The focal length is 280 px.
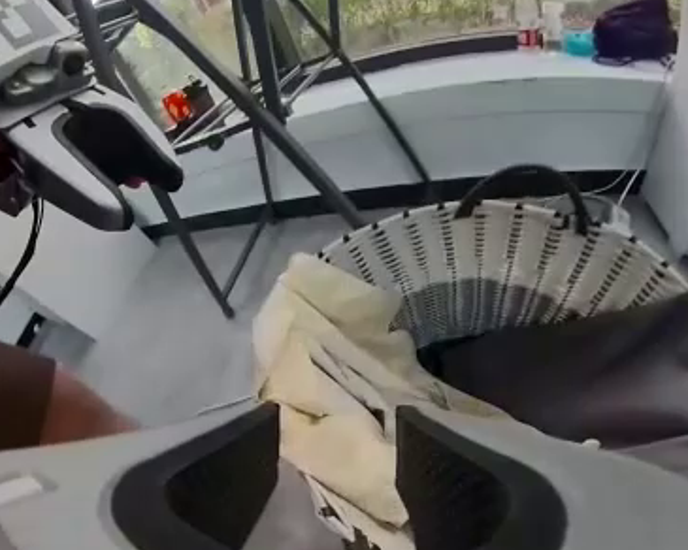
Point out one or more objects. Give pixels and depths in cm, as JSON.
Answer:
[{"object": "cloth", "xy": [338, 370], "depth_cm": 32.6}]

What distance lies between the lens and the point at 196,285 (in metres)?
1.05

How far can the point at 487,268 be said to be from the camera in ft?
1.19

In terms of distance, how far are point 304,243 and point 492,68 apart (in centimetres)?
79.6

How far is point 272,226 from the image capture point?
1107mm

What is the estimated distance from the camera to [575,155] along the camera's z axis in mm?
646

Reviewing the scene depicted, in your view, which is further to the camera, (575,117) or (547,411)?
(575,117)

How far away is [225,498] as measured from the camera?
6.4cm

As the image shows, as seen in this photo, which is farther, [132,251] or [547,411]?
[132,251]

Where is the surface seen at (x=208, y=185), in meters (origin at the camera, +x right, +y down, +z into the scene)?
(-0.570, -0.377, 1.087)

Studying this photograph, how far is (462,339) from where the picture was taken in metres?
0.49

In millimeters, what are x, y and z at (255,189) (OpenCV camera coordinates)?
(-350, -340, 1062)

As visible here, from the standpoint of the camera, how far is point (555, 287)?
318 millimetres

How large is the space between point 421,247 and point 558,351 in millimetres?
230

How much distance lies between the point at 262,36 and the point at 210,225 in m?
1.14

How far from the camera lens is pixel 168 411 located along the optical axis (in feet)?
2.42

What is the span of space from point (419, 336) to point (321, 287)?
0.24 m

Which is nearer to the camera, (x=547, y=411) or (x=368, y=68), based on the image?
(x=547, y=411)
